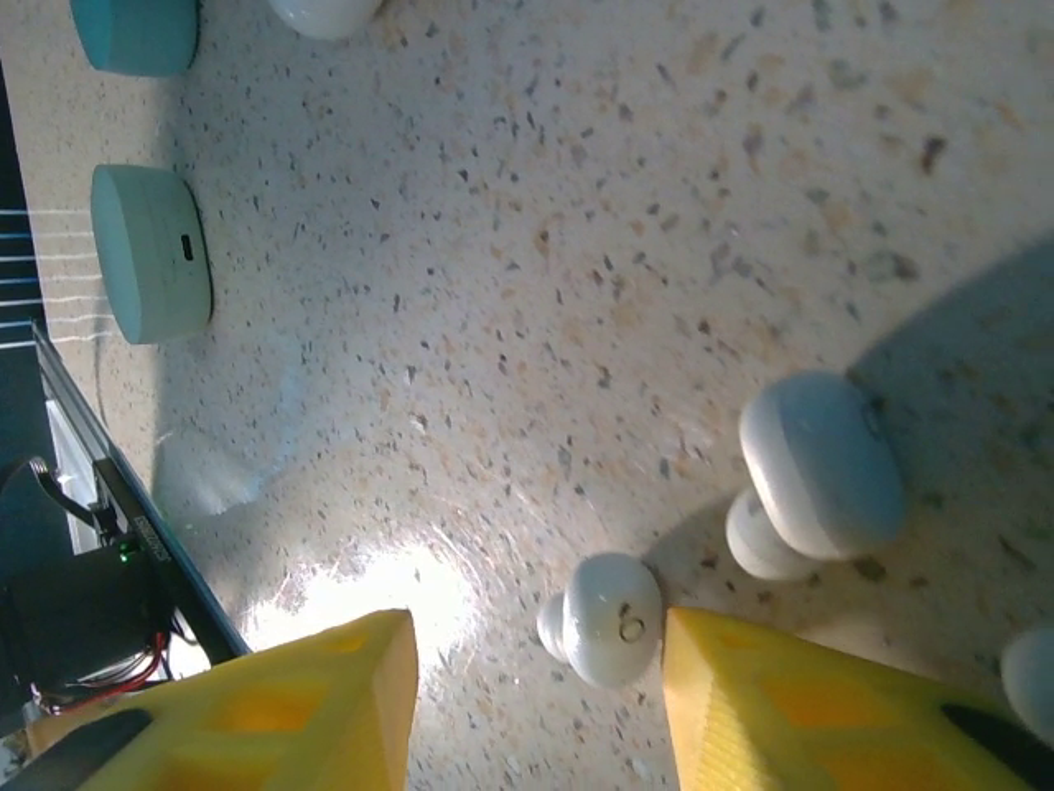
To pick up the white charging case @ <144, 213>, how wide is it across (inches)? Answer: I'd say 1.4 in.
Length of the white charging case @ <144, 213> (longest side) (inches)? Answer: Probably 2.2 in.
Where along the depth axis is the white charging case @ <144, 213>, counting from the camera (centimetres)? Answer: The depth is 20.2 cm.
